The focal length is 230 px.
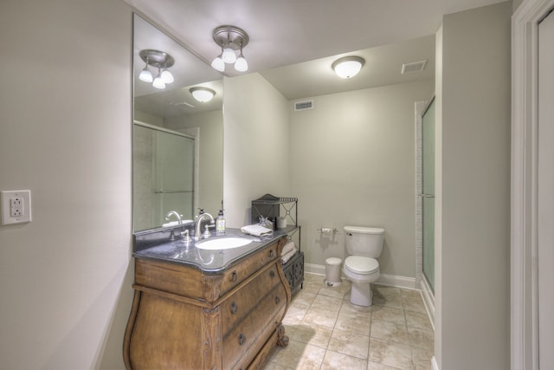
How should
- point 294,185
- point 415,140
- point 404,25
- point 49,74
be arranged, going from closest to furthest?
point 49,74, point 404,25, point 415,140, point 294,185

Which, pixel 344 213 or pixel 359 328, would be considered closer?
pixel 359 328

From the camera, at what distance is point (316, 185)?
10.9ft

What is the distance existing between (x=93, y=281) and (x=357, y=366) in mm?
1773

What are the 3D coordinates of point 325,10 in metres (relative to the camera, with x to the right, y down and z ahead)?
(0.27, -0.99, 1.31)

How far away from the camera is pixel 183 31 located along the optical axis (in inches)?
59.4

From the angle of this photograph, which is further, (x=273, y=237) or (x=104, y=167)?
(x=273, y=237)

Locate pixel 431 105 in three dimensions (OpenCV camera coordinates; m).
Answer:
(1.55, -0.80, 2.31)

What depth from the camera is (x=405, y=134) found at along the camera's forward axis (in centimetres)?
287

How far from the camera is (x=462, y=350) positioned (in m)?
1.35

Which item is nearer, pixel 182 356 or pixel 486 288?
pixel 182 356

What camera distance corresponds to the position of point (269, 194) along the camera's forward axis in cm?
284

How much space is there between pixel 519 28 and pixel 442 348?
183 centimetres

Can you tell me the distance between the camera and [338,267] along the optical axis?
116 inches

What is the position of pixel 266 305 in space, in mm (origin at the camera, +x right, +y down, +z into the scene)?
(-74, 817, 1562)

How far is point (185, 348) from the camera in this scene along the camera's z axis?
1.11 m

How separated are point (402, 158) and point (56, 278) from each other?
3.25 metres

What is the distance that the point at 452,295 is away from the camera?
1374 mm

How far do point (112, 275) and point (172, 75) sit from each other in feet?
4.36

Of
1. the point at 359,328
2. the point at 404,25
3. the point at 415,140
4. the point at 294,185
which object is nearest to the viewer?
the point at 404,25

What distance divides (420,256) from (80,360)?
10.5 ft

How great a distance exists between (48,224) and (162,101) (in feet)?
3.13

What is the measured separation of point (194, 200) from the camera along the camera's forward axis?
185 cm
